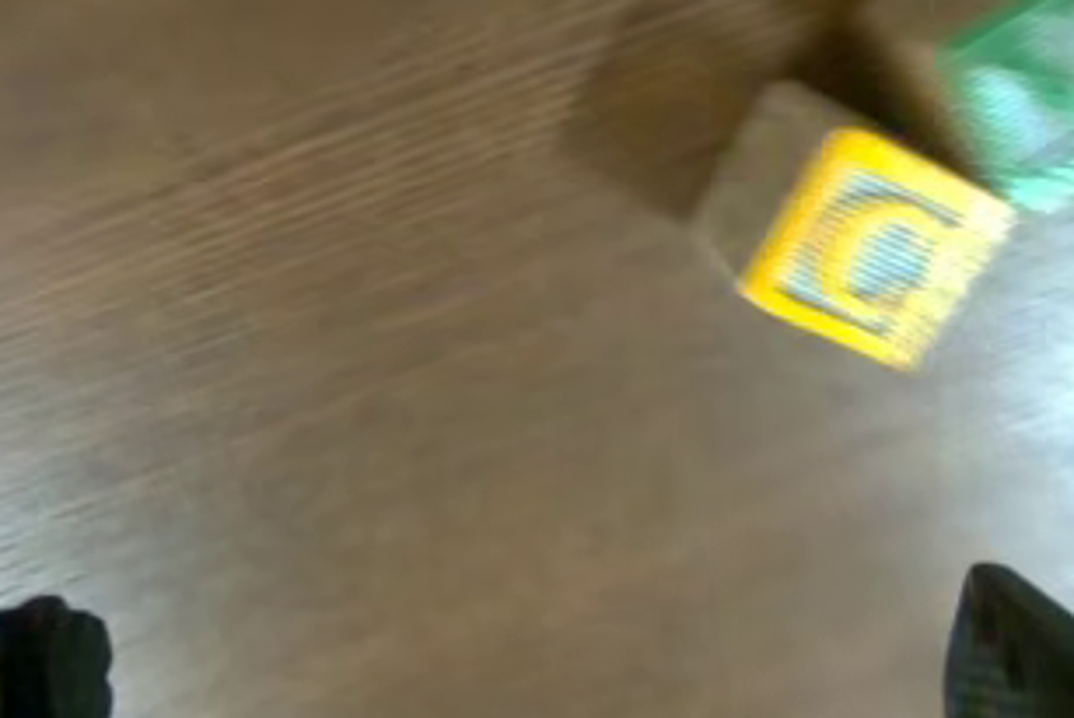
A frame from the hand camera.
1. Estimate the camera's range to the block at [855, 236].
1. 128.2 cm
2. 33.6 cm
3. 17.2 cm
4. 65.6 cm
3
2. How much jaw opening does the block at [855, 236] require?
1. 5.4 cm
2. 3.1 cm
2
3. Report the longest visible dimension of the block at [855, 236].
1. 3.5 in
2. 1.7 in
2
